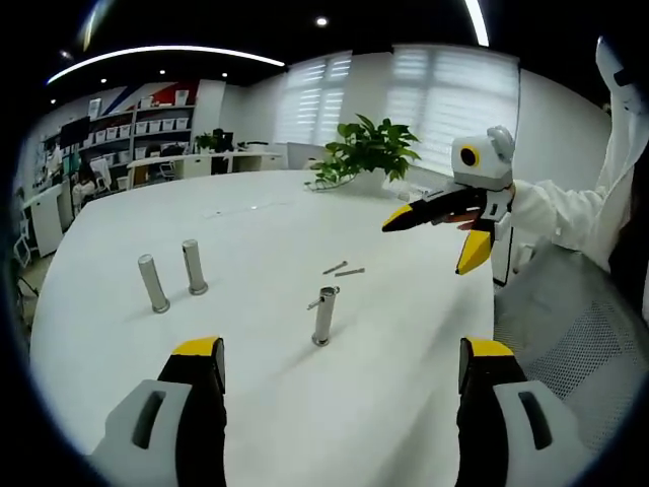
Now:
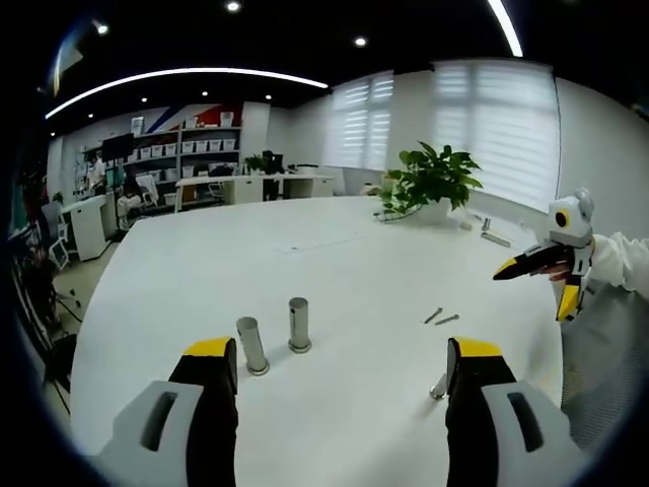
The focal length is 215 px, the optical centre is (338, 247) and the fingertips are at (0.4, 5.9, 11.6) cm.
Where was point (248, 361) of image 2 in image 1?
[152, 302]
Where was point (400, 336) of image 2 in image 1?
[293, 283]
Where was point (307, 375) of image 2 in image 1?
[200, 314]
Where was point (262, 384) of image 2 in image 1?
[161, 320]
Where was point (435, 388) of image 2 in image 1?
[316, 333]
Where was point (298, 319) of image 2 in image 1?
[190, 258]
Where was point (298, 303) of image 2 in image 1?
[188, 244]
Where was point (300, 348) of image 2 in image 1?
[197, 290]
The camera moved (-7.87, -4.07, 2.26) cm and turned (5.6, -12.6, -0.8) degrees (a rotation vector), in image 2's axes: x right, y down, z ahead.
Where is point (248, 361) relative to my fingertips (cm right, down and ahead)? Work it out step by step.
Match in image 1: (152, 302)
Lens distortion: too large to triangulate
Depth by eye ≈ 17.7 cm
Right of the camera ≈ -8.8 cm
Down from the camera ≈ 11.2 cm
From the fingertips = (right, down, depth) - fingertips = (-8.8, 11.2, 17.7) - (0.4, 5.9, 11.6) = (-9.2, 5.3, 6.1) cm
If I closed now, would that point be between the fingertips? no
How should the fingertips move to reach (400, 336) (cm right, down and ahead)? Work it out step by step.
Match in image 1: (293, 283)
Lens distortion: too large to triangulate
Depth by eye ≈ 25.4 cm
Right of the camera ≈ 8.0 cm
Down from the camera ≈ 11.5 cm
From the fingertips = (right, down, depth) - fingertips = (8.0, 11.5, 25.4) - (0.4, 5.9, 11.6) = (7.6, 5.6, 13.8) cm
If I closed now, would that point be between the fingertips? no
